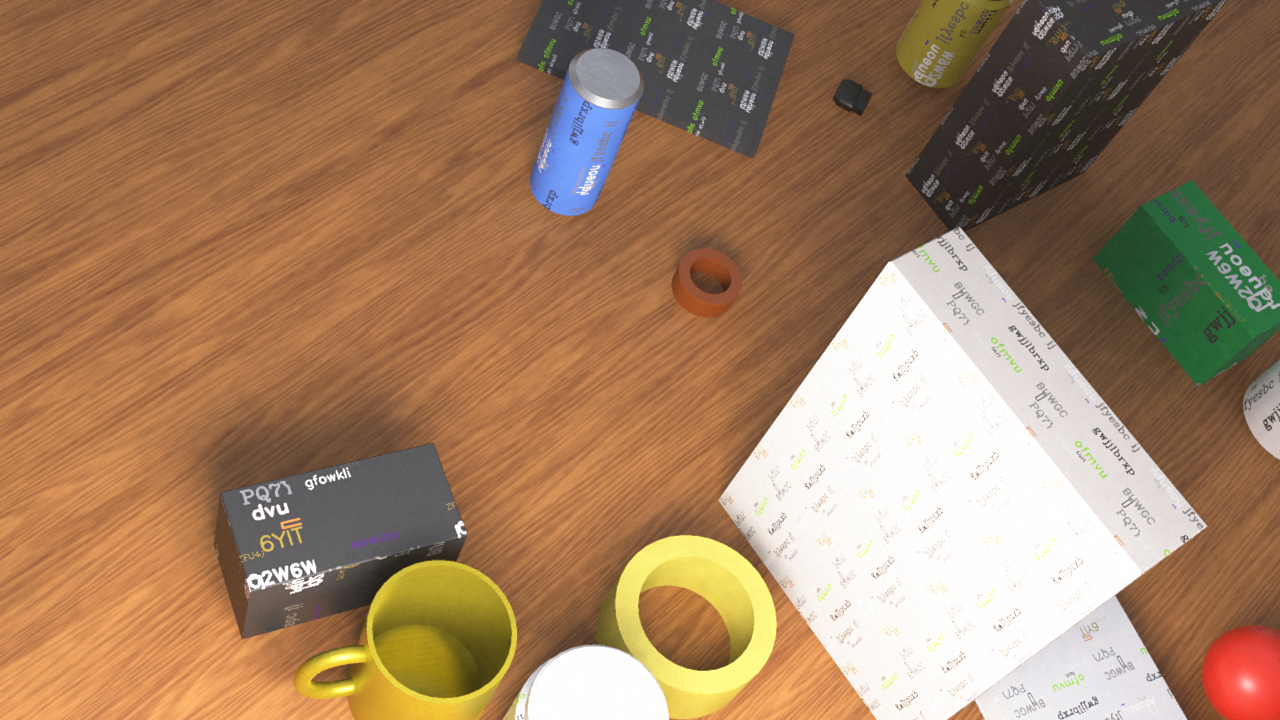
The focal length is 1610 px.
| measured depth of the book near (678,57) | 128.8 cm |
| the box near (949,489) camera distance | 89.2 cm |
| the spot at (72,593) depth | 94.9 cm |
